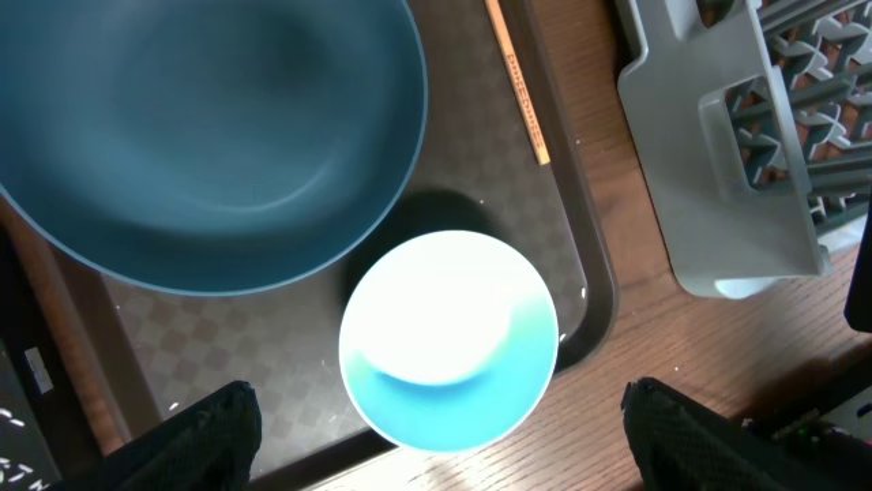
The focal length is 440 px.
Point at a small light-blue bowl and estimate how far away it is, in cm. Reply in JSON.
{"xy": [443, 418], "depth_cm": 25.9}
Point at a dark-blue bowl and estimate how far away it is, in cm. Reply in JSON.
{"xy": [213, 120], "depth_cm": 24.7}
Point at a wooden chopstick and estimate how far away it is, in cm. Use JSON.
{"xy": [540, 149], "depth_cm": 28.9}
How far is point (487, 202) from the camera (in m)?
0.285
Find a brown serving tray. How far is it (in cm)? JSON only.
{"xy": [177, 345], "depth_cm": 24.6}
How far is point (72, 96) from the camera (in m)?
0.214
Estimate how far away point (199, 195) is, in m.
0.245
